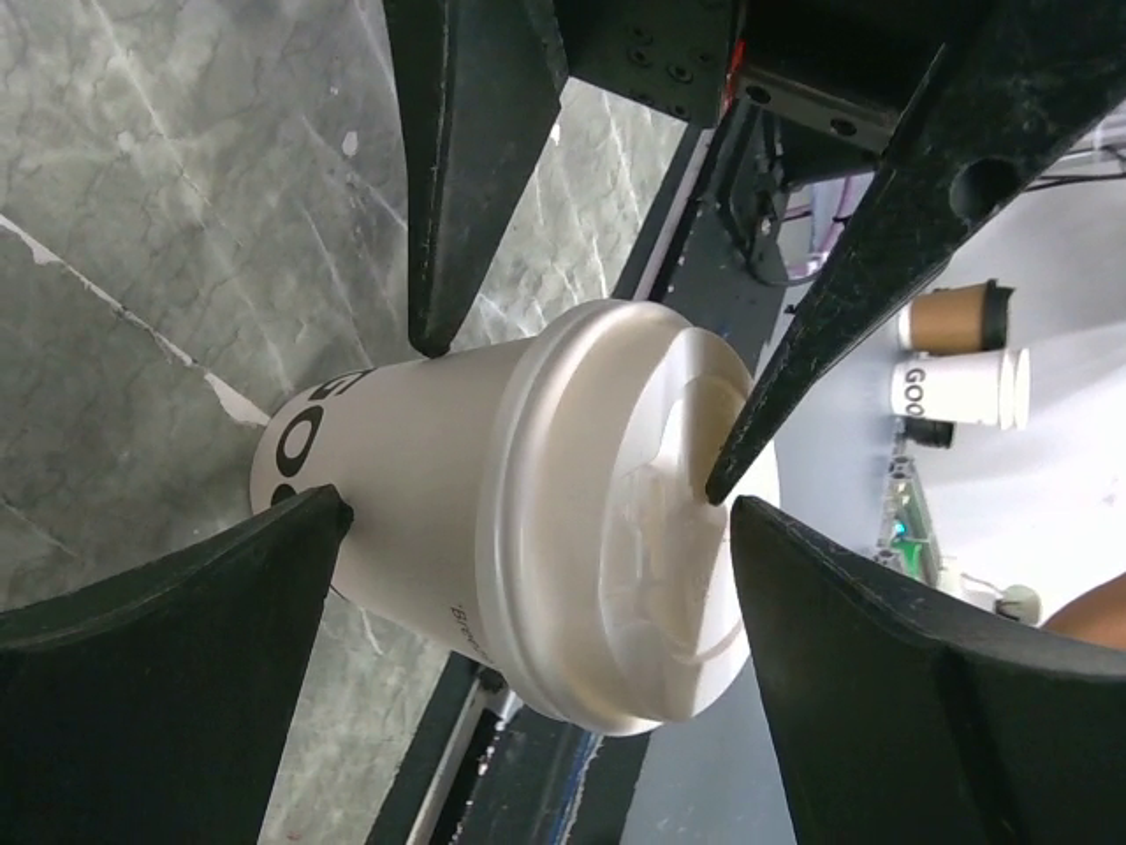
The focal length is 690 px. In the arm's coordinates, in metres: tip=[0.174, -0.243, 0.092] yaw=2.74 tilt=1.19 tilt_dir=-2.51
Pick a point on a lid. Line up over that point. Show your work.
Lid: at (616, 529)
Going straight down, the gripper lands at: (533, 508)
Gap right in the picture ≈ -0.017 m, after correcting for the viewing angle (in raw pixels, the point is right of the landing spot)
Gap up in the picture ≈ -0.001 m
Picture right, in the arm's axes = (cos(yaw), sin(yaw)) = (cos(2.74), sin(2.74)) = (-0.920, 0.391)
Picture up, in the arm's axes = (-sin(yaw), cos(yaw)) = (-0.391, -0.920)
Move = gap right × picture right + gap up × picture up = -0.017 × (-0.920, 0.391) + (-0.001) × (-0.391, -0.920) = (0.016, -0.006) m
Target = tip + move = (0.174, -0.243) + (0.016, -0.006) = (0.190, -0.249) m
Length of the move = √(0.016² + (-0.006)²) = 0.017 m
Lined up already (within 0.02 m)? 0.017 < 0.02, so yes
